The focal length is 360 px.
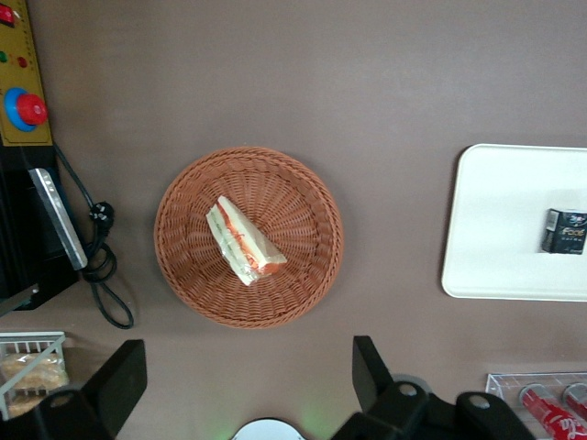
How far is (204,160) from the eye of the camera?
1.725 ft

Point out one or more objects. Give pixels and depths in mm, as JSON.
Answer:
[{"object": "small black box", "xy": [562, 231], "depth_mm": 575}, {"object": "sandwich", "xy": [244, 241], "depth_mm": 508}, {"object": "cream tray", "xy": [495, 238], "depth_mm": 607}, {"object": "round reddish-brown basket", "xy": [183, 266], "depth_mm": 590}]

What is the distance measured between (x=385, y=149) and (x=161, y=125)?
0.361 meters

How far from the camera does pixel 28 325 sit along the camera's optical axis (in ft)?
2.126

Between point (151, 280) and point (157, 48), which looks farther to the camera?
point (151, 280)

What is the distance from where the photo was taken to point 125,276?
626 millimetres

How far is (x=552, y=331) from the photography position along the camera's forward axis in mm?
650

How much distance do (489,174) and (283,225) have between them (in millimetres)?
348

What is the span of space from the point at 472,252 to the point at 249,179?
0.400 metres

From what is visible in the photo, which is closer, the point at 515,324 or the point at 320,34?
the point at 320,34

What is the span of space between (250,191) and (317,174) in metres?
0.112

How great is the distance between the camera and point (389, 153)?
1.890ft

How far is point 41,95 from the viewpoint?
53.7 centimetres

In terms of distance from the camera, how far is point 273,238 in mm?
590

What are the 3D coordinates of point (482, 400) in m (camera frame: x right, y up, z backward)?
(0.052, -0.049, -0.099)

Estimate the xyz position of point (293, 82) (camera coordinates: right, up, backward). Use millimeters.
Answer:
(-3, 220, -551)

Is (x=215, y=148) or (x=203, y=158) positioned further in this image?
(x=215, y=148)

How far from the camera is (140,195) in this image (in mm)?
592
